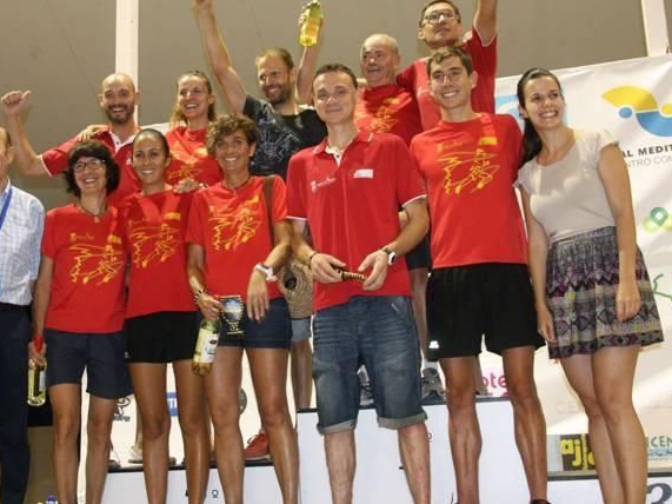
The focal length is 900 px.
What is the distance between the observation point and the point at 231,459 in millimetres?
3219

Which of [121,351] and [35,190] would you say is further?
[35,190]

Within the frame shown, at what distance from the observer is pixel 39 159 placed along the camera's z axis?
396 cm

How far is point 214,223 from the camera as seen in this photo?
3288 mm

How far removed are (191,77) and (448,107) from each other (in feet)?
4.06

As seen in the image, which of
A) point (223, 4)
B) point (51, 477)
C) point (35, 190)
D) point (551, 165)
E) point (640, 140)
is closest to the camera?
point (551, 165)

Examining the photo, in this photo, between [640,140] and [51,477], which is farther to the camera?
[51,477]

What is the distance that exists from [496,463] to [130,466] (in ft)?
4.97

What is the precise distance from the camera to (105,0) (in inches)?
286

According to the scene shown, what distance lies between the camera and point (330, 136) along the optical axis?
3.18 m

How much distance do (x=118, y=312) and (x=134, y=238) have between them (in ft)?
0.96

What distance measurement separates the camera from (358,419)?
3.37m

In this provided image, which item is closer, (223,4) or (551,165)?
(551,165)

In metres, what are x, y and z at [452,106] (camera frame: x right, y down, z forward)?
(0.40, -0.50, 3.10)

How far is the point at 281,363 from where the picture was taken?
3.18 m

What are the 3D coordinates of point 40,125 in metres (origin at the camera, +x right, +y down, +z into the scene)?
(-2.79, -1.19, 8.39)

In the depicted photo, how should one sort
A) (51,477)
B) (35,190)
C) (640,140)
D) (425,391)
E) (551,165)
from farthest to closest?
(51,477)
(35,190)
(640,140)
(425,391)
(551,165)

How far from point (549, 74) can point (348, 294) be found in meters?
0.97

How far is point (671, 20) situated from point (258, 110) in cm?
416

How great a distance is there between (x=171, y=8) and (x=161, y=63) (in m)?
0.50

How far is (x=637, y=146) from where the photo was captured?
4236mm

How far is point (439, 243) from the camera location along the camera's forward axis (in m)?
2.95

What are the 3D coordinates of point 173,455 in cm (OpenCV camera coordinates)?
(-82, 103, 458)
